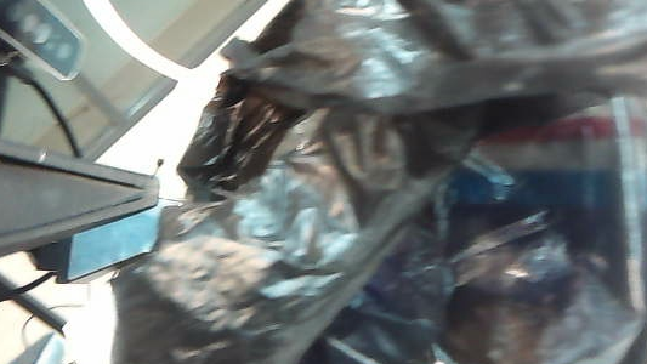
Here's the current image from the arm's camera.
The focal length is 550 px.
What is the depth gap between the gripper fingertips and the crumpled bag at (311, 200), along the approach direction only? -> roughly 4 centimeters
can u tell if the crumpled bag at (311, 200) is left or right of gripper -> right
